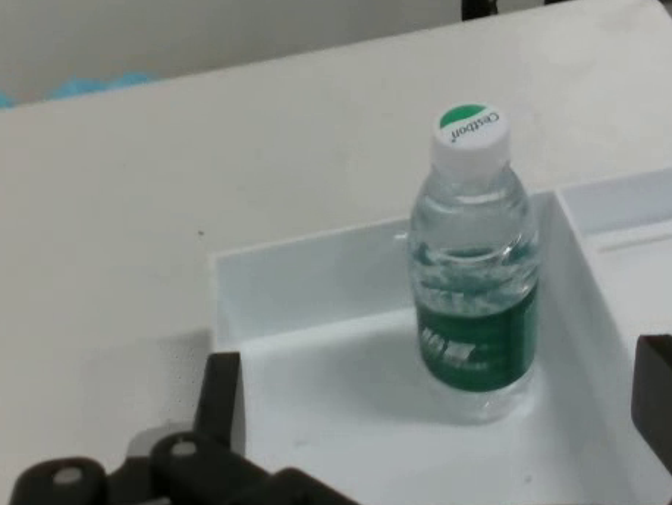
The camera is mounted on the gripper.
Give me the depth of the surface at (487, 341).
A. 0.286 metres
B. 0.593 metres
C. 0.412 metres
C. 0.412 metres
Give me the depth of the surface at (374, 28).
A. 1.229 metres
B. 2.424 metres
A. 1.229 metres
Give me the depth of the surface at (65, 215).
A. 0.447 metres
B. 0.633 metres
B. 0.633 metres
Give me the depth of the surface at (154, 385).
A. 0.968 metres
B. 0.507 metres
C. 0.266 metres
B. 0.507 metres
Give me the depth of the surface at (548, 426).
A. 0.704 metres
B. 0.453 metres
B. 0.453 metres
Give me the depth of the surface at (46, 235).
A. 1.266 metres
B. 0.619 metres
B. 0.619 metres
